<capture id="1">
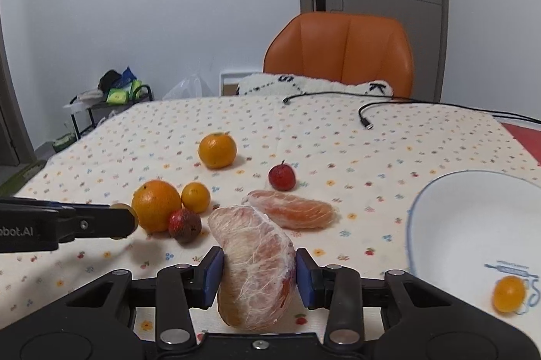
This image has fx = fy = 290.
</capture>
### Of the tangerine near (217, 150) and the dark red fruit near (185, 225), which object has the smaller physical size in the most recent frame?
dark red fruit

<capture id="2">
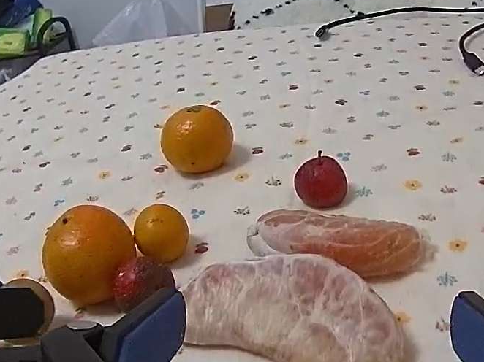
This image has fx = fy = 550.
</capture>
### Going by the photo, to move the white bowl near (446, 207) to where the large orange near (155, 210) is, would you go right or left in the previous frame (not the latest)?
left

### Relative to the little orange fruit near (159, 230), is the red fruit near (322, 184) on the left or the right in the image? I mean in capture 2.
right

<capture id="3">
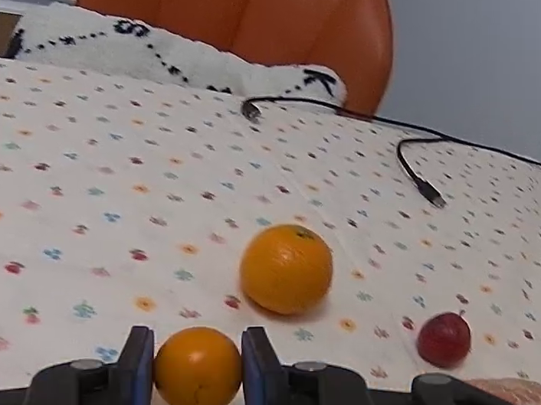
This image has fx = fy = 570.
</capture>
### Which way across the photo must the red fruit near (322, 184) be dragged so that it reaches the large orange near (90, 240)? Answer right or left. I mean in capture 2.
left

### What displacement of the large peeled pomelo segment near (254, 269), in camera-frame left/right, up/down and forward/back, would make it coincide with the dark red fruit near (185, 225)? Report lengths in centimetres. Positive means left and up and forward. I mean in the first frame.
5.2, 0.8, 7.7

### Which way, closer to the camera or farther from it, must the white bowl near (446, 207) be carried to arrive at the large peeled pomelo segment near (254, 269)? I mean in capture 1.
closer

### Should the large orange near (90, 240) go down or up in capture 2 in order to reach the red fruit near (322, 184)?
up

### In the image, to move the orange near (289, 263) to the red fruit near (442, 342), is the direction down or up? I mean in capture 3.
down

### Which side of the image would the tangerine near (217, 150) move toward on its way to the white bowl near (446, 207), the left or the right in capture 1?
right

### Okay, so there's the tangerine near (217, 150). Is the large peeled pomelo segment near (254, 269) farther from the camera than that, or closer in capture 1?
closer

